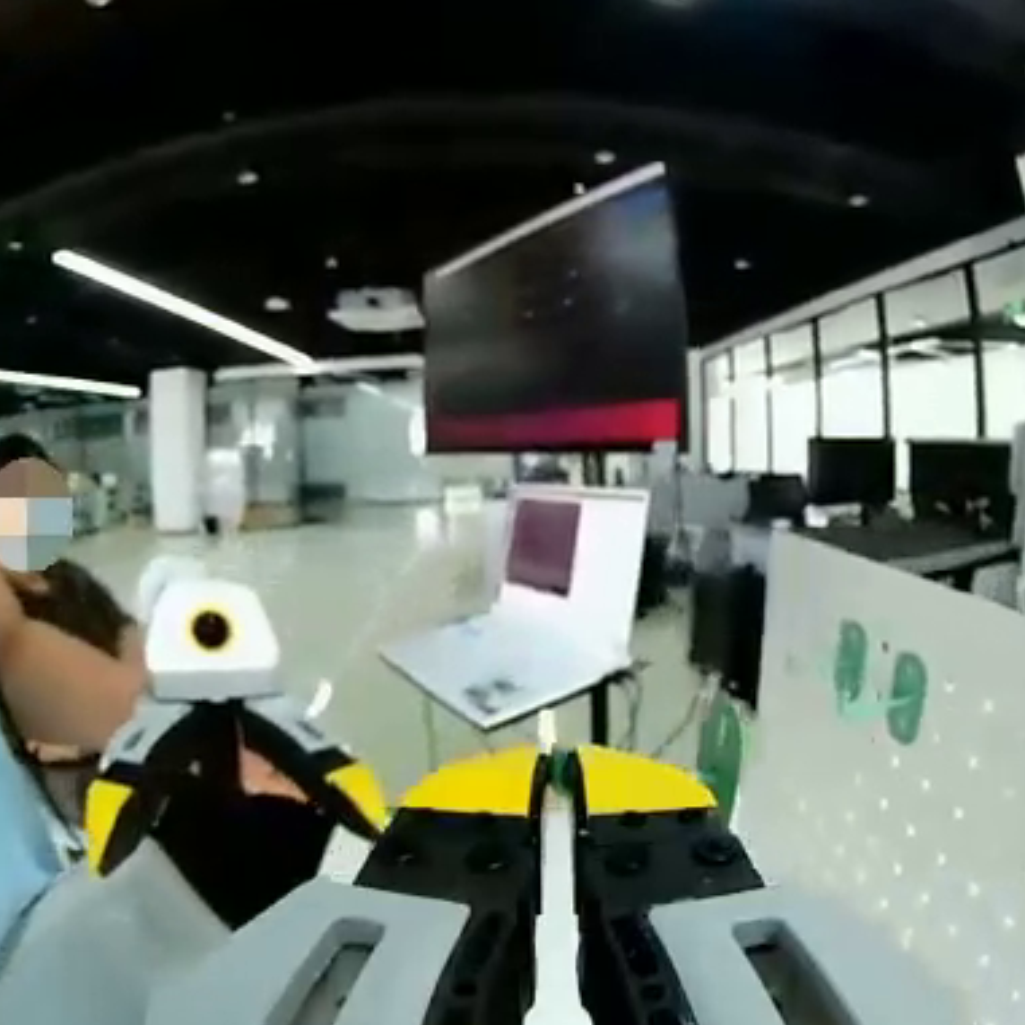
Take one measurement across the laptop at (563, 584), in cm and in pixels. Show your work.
True span ≈ 39.9 cm
Opposite edges: (459, 711), (641, 491)
Span in pixels = √((641 - 459)² + (711 - 491)²) = 286 px
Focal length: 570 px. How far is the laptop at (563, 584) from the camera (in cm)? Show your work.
Distance = focal length · true span / span in pixels = 570 · 39.9 / 286 = 79.5 cm
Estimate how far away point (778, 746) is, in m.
0.335
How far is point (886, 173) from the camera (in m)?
2.369
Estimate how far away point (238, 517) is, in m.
5.781
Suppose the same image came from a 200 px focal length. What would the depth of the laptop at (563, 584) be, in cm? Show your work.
Distance = focal length · true span / span in pixels = 200 · 39.9 / 286 = 27.9 cm
